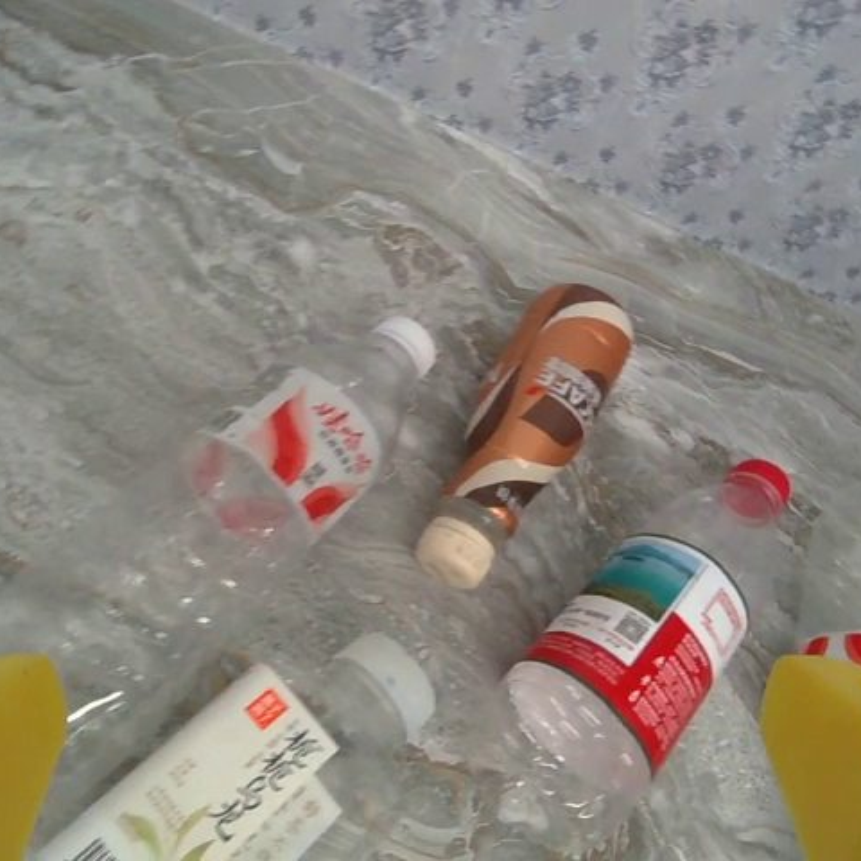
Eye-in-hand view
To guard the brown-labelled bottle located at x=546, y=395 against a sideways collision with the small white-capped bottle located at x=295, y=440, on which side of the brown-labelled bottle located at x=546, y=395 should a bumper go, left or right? left
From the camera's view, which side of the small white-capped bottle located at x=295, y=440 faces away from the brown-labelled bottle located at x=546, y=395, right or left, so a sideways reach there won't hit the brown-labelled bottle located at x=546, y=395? left
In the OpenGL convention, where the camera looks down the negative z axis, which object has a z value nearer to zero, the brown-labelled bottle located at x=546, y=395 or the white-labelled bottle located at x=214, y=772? the white-labelled bottle
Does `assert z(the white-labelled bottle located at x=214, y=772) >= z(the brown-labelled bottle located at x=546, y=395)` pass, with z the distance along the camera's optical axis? no
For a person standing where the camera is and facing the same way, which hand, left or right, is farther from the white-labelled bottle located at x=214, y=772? right
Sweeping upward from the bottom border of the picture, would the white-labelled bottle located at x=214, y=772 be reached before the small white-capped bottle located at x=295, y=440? yes
